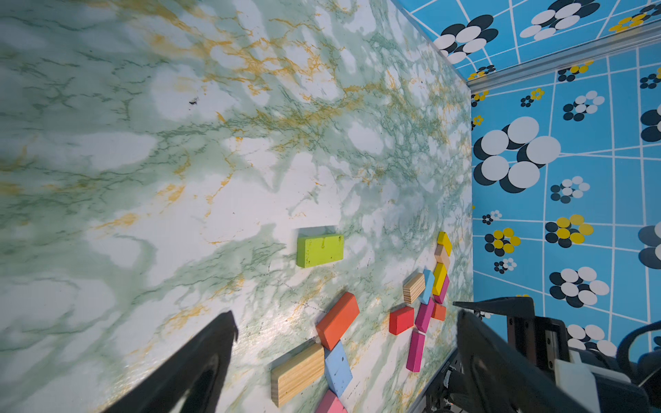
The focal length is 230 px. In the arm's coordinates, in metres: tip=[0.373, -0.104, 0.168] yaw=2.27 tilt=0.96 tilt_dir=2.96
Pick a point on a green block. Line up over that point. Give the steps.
Green block: pixel (320, 250)
Where the gripper would land: (210, 267)
Gap right in the picture: about 0.110 m
Gap up in the picture: about 0.004 m
Picture right, in the arm's axes = (cos(yaw), sin(yaw)) = (cos(2.27), sin(2.27)) = (-0.644, 0.765)
Picture up, in the arm's axes = (-sin(yaw), cos(yaw)) = (-0.765, -0.644)
Move = gap right * picture right + gap up * picture up = 0.110 * (-0.644, 0.765) + 0.004 * (-0.765, -0.644) = (-0.074, 0.082) m
New position = tip + move = (0.373, -0.104) + (-0.074, 0.082) = (0.299, -0.022) m
Distance to move = sqrt((-0.074)^2 + 0.082^2) = 0.110 m
Lined up already (within 0.02 m)? 0.110 >= 0.02, so no
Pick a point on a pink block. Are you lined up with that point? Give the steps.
Pink block: pixel (414, 362)
Where the gripper would land: (210, 267)
Gap right in the picture: about 0.350 m
Gap up in the picture: about -0.213 m
Picture right, in the arm's axes = (cos(yaw), sin(yaw)) = (cos(2.27), sin(2.27)) = (-0.644, 0.765)
Picture up, in the arm's axes = (-sin(yaw), cos(yaw)) = (-0.765, -0.644)
Move = gap right * picture right + gap up * picture up = 0.350 * (-0.644, 0.765) + (-0.213) * (-0.765, -0.644) = (-0.062, 0.405) m
New position = tip + move = (0.373, -0.104) + (-0.062, 0.405) = (0.311, 0.301) m
Distance to move = sqrt((-0.062)^2 + 0.405^2) = 0.410 m
Lined up (within 0.02 m)? 0.410 >= 0.02, so no
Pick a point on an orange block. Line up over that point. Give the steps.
Orange block: pixel (334, 326)
Where the gripper would land: (210, 267)
Gap right in the picture: about 0.137 m
Gap up in the picture: about -0.085 m
Picture right, in the arm's axes = (cos(yaw), sin(yaw)) = (cos(2.27), sin(2.27)) = (-0.644, 0.765)
Picture up, in the arm's axes = (-sin(yaw), cos(yaw)) = (-0.765, -0.644)
Move = gap right * picture right + gap up * picture up = 0.137 * (-0.644, 0.765) + (-0.085) * (-0.765, -0.644) = (-0.023, 0.160) m
New position = tip + move = (0.373, -0.104) + (-0.023, 0.160) = (0.350, 0.056) m
Distance to move = sqrt((-0.023)^2 + 0.160^2) = 0.162 m
Lined up already (within 0.02 m)? 0.162 >= 0.02, so no
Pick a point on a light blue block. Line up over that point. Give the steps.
Light blue block: pixel (338, 370)
Where the gripper would land: (210, 267)
Gap right in the picture: about 0.149 m
Gap up in the picture: about -0.140 m
Picture right, in the arm's axes = (cos(yaw), sin(yaw)) = (cos(2.27), sin(2.27)) = (-0.644, 0.765)
Picture up, in the arm's axes = (-sin(yaw), cos(yaw)) = (-0.765, -0.644)
Move = gap right * picture right + gap up * picture up = 0.149 * (-0.644, 0.765) + (-0.140) * (-0.765, -0.644) = (0.011, 0.204) m
New position = tip + move = (0.373, -0.104) + (0.011, 0.204) = (0.384, 0.100) m
Distance to move = sqrt(0.011^2 + 0.204^2) = 0.204 m
Lined up already (within 0.02 m)? 0.204 >= 0.02, so no
